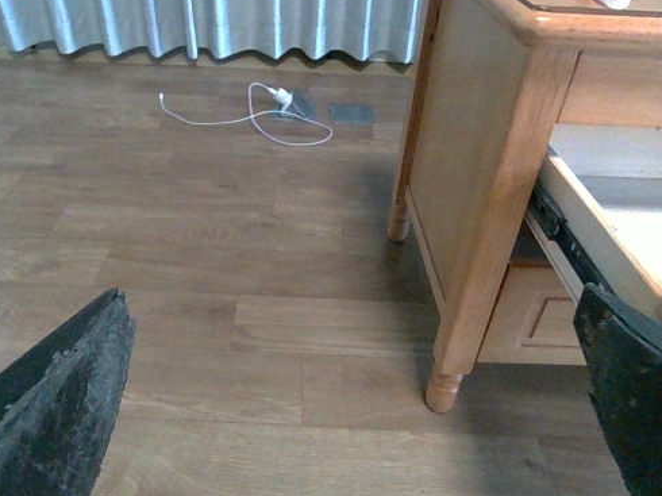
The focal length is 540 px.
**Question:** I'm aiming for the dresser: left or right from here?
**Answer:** That's right.

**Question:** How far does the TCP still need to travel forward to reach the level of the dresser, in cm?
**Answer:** 33.2 cm from the fingertips.

